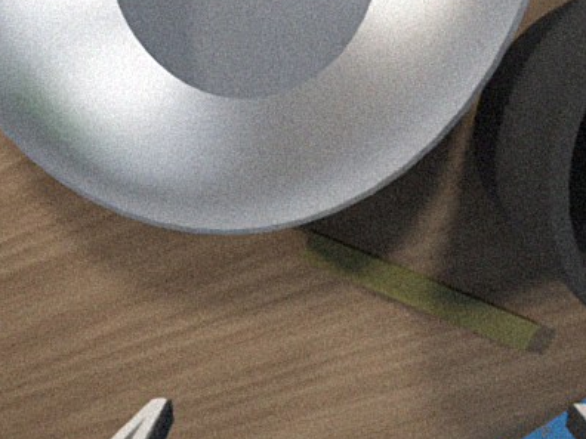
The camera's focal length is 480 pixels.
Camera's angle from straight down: 18°
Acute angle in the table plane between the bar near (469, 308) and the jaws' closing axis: 21°
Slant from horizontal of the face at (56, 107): 49°
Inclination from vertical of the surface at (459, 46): 40°
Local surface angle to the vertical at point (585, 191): 90°
